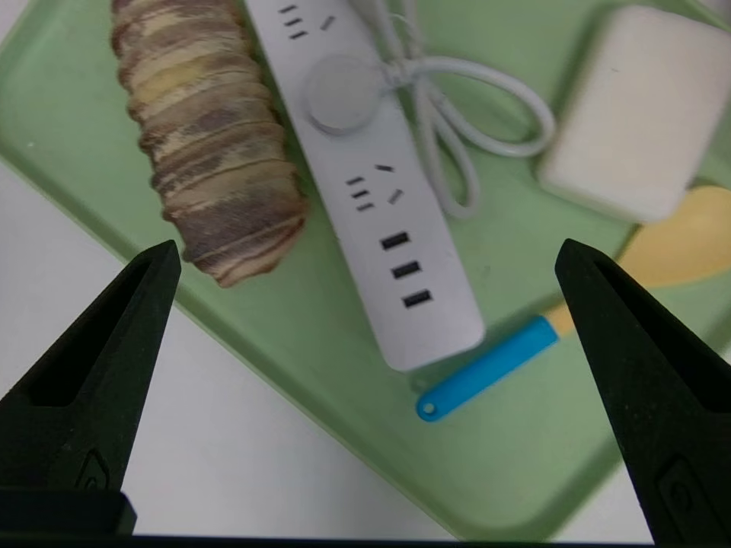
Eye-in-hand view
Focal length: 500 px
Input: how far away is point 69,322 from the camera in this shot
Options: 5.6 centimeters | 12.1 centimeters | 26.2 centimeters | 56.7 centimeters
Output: 26.2 centimeters
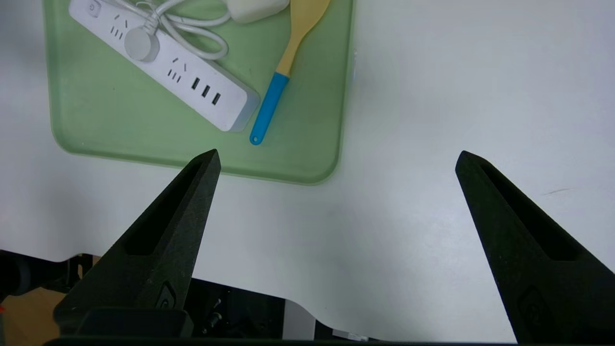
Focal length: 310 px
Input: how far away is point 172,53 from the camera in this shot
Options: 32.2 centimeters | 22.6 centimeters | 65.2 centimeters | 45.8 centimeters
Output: 32.2 centimeters
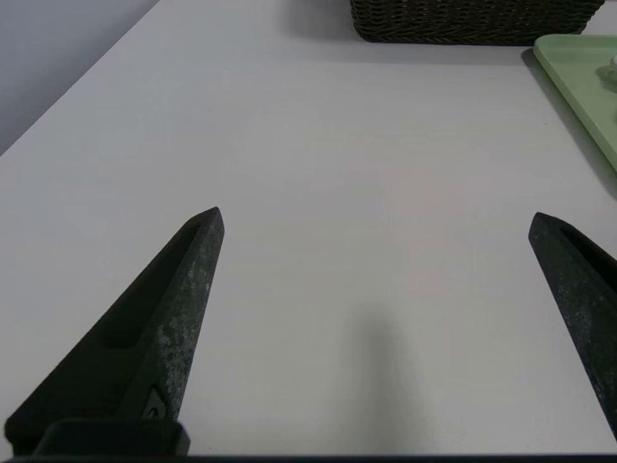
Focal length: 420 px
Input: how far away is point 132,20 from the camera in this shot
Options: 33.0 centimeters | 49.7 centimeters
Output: 49.7 centimeters
